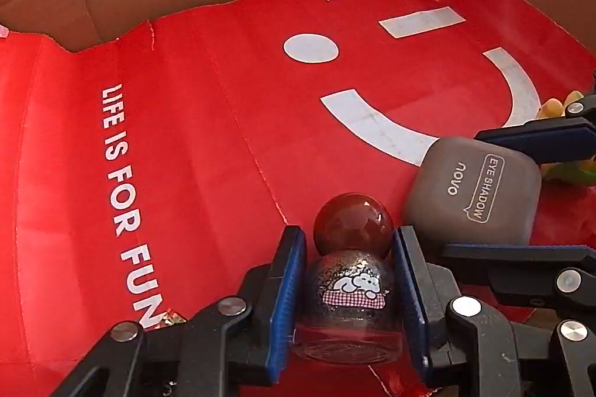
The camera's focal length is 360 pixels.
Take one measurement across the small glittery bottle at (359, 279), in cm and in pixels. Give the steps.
Real size ~ 2.4 cm
Edges: (306, 276), (394, 282)
Size in pixels = sqrt((394 - 306)**2 + (282 - 276)**2) = 88 px
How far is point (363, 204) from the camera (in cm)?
11.5
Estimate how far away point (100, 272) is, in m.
0.109
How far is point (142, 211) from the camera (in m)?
0.128
